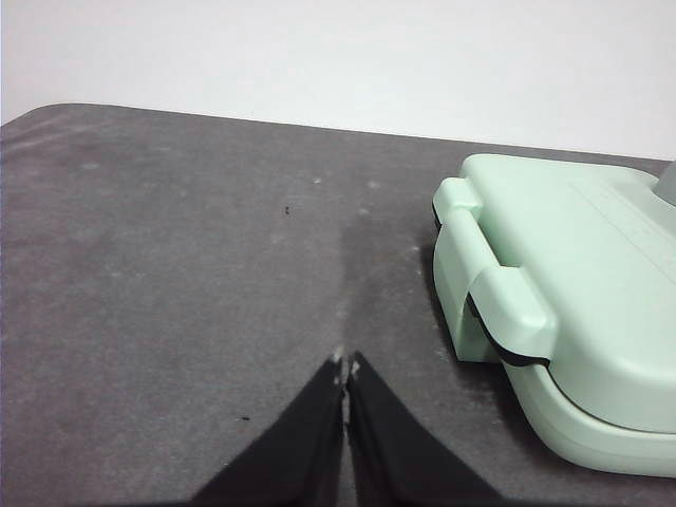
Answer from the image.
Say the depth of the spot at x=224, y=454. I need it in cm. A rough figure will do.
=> The range from the camera to the spot at x=224, y=454 is 23 cm.
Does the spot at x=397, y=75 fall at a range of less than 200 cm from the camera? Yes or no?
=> Yes
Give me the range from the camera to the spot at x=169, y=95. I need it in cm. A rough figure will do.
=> The spot at x=169, y=95 is at a depth of 67 cm.
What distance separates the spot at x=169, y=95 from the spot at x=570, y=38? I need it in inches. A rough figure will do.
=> Straight-line distance, the spot at x=169, y=95 to the spot at x=570, y=38: 22 in.
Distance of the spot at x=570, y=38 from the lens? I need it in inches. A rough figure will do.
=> In this image, the depth of the spot at x=570, y=38 is roughly 26 in.
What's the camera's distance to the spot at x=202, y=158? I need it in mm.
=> Looking through the camera, the spot at x=202, y=158 is about 544 mm away.
